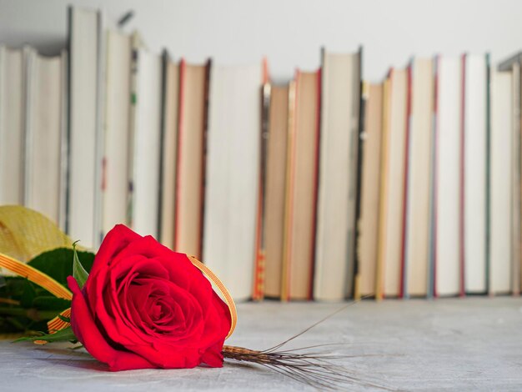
How far does the book spine @ column 358, row 183 lie from the point of view of this shot?
Answer:
The book spine @ column 358, row 183 sits about 76.3 centimetres away.
How wide is the red rose from the gripper's point of view?
Answer:
The red rose: about 7.2 centimetres.
Which of these two is further from the camera: the thick hardcover book @ column 338, row 175, the red rose?
Answer:
The more distant is the thick hardcover book.
What's the overall length of the book spine @ column 358, row 183?
Answer:
21.3 centimetres or so.
What size is the thick hardcover book @ column 338, row 175 along its longest edge?
Answer:
I make the thick hardcover book @ column 338, row 175 about 20.6 centimetres.
